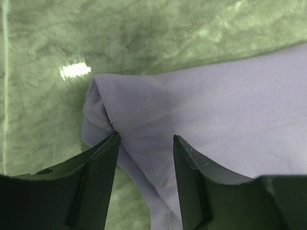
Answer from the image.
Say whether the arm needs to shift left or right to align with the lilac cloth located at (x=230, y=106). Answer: right
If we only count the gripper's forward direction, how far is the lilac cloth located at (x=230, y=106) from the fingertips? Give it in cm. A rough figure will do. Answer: 3
